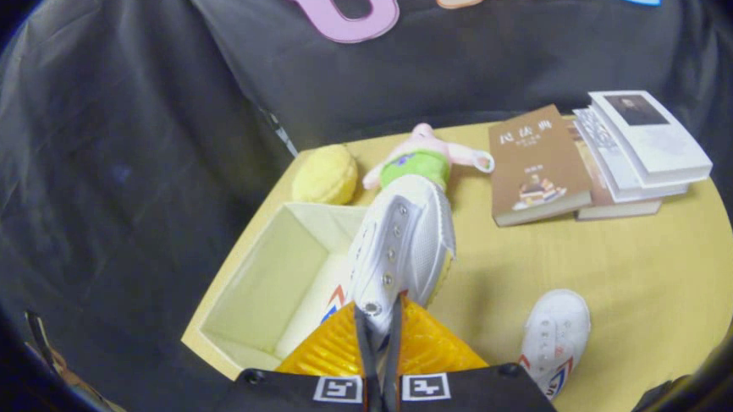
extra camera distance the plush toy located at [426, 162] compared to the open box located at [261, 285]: 67 millimetres.
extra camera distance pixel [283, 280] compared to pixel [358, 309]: 318 millimetres.
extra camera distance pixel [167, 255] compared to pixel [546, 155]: 290 millimetres.
